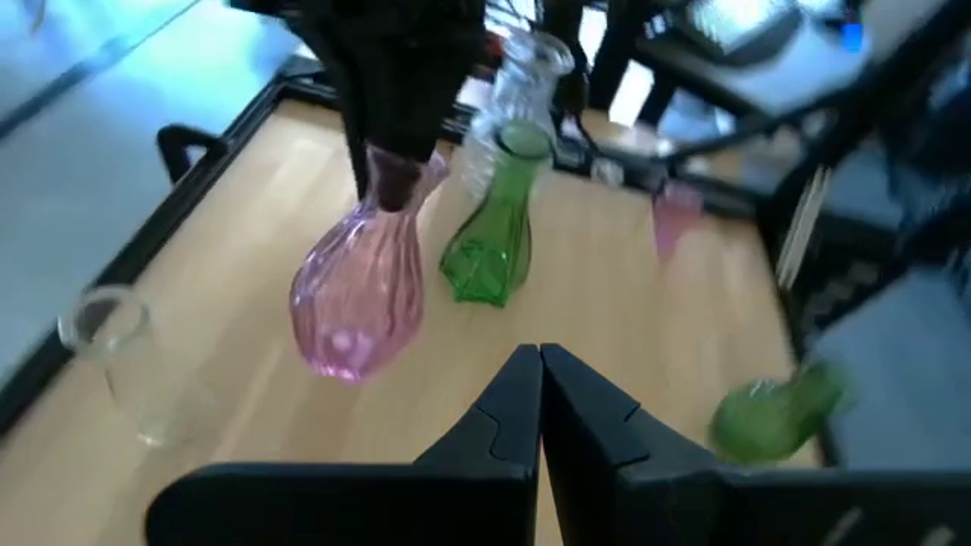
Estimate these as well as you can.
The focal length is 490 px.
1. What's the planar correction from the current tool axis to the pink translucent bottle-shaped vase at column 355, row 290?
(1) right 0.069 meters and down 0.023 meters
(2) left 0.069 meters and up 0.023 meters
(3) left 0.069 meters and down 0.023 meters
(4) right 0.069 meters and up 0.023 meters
3
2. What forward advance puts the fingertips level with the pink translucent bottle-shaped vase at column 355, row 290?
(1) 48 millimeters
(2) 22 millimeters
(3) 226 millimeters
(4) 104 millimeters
4
